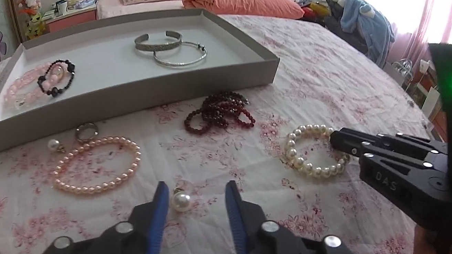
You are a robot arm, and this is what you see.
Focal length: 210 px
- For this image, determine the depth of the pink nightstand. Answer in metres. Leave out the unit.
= 1.36
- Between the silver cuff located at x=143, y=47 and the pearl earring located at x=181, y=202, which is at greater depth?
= silver cuff
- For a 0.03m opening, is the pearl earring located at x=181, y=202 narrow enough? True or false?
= True.
